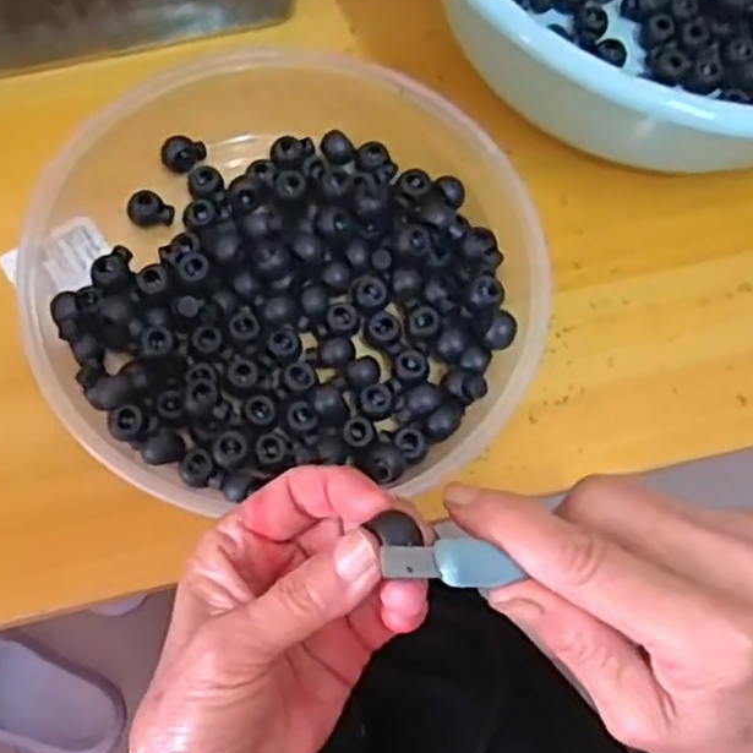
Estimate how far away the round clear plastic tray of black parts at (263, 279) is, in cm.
39.0
